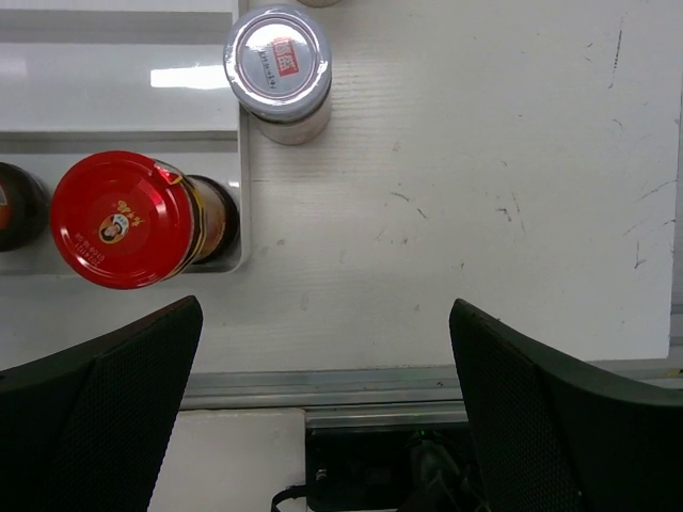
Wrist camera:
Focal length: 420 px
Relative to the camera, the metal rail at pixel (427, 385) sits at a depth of 35.8cm.
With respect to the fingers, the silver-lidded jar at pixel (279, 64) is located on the left.
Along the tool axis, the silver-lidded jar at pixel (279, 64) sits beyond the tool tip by 15.0cm.
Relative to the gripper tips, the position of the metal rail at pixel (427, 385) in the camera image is lower.
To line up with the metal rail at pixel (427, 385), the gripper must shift right.
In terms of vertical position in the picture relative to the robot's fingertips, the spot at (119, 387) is further down.
